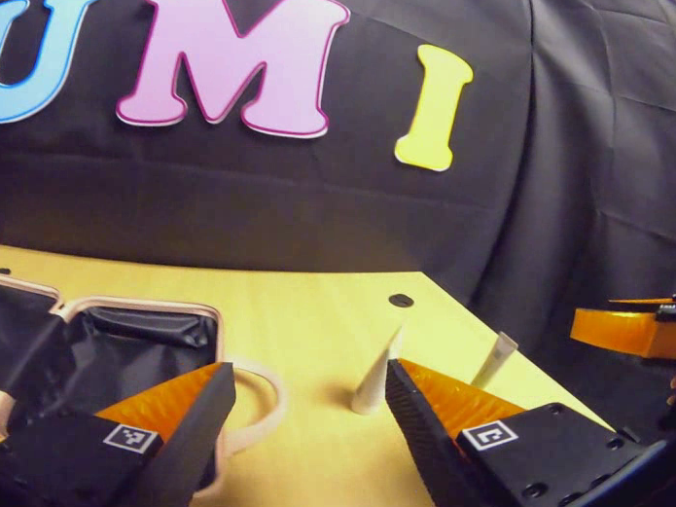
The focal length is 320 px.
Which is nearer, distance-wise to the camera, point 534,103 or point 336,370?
point 336,370

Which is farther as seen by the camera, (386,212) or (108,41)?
(386,212)

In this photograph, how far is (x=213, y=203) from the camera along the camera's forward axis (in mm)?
530

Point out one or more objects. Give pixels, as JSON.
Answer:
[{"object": "pink hard-shell suitcase", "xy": [7, 353]}]

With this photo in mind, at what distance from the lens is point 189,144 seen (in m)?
0.445

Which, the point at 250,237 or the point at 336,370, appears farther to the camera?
the point at 250,237

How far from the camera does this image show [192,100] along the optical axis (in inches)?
15.63

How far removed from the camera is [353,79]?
0.479 m

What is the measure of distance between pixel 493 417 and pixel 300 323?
1.531ft

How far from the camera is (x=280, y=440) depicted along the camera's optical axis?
29.4cm

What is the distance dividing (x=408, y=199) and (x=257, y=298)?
0.389m

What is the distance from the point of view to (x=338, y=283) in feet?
2.255

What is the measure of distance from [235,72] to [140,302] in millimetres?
421

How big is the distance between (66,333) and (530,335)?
3.428ft

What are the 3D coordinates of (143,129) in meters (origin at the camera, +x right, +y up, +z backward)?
(-0.315, 0.223, -0.397)

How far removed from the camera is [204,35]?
1.126 ft

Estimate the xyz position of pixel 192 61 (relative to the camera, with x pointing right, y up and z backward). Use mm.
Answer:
(-223, 337, -359)

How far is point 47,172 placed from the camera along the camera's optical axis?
1.200ft
